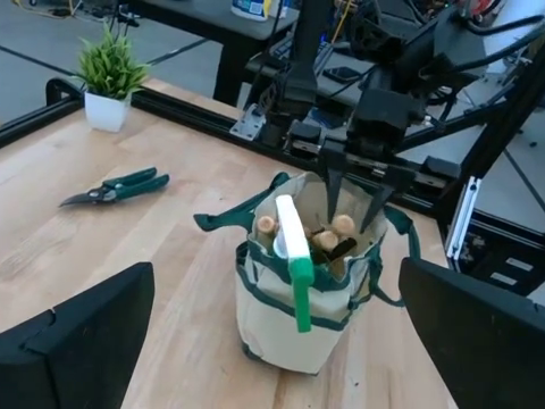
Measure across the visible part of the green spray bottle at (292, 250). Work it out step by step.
Real span ≈ 9.4 cm
Edges: (278, 198), (310, 313)
Span in the image = √((310 − 278)² + (313 − 198)²) = 119 px
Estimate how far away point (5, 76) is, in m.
2.788
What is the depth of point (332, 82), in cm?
106.5
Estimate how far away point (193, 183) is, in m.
0.616
